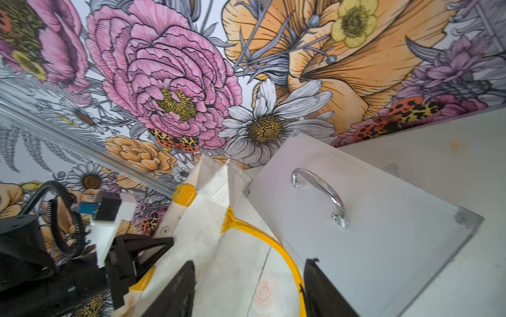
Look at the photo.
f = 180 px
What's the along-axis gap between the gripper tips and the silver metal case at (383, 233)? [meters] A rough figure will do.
Around 0.08m
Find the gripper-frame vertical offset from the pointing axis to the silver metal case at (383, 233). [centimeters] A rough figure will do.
Down by 6cm
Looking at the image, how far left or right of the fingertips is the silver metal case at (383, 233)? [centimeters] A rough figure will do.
Right by 15cm
